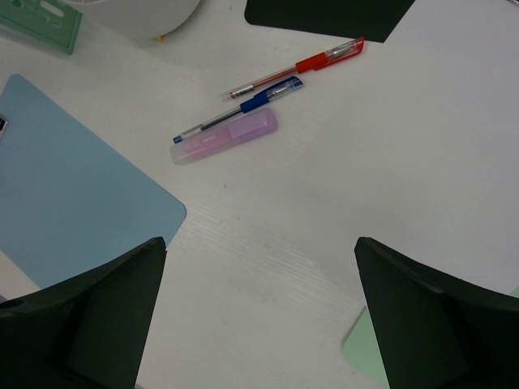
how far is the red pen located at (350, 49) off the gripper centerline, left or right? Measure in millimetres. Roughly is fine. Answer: right by 85 mm
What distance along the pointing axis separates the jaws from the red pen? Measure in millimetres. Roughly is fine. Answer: roughly 215 mm
